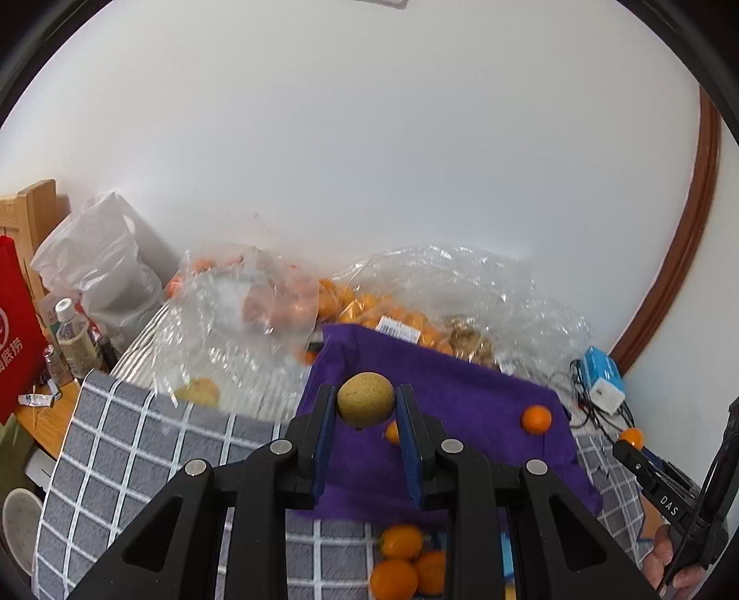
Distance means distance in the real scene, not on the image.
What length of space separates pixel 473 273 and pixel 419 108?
0.244 metres

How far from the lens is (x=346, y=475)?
22.0 centimetres

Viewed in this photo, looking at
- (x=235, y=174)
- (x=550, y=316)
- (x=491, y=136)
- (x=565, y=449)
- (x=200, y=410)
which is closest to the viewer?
(x=200, y=410)

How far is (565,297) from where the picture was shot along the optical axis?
46.1 cm

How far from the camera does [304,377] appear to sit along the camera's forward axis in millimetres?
299

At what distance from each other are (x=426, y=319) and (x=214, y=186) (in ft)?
1.280

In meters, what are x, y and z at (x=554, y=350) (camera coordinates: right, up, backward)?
(0.344, -0.054, -0.429)

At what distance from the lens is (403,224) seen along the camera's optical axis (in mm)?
406

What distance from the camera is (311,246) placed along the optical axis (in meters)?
0.426

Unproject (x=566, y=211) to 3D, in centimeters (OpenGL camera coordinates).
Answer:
(34.6, 18.7, -37.2)

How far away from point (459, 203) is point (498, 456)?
350mm

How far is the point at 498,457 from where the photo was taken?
27.6cm

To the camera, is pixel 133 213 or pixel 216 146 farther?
pixel 133 213

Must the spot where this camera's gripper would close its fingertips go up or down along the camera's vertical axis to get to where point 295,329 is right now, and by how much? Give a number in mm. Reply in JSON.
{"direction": "up", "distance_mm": 25}

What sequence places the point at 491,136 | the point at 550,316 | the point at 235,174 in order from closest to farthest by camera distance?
the point at 491,136 < the point at 235,174 < the point at 550,316

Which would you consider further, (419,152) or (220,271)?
(419,152)

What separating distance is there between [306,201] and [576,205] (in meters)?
0.456

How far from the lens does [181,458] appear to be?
18.3 cm

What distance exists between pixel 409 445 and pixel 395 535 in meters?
0.155

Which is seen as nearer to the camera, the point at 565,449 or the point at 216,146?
the point at 565,449

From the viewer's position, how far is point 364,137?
335mm

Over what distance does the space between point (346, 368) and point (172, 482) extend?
9.51 inches

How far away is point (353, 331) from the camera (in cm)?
33.7

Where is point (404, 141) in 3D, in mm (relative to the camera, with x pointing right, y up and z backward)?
(55, 249, -336)

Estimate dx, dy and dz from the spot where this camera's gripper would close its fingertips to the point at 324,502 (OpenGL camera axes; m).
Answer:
(-0.029, -0.097, -0.043)

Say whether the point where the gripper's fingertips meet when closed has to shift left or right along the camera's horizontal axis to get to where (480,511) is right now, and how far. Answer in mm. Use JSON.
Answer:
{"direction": "right", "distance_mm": 27}

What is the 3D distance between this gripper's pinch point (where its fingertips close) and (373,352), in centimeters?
21.0
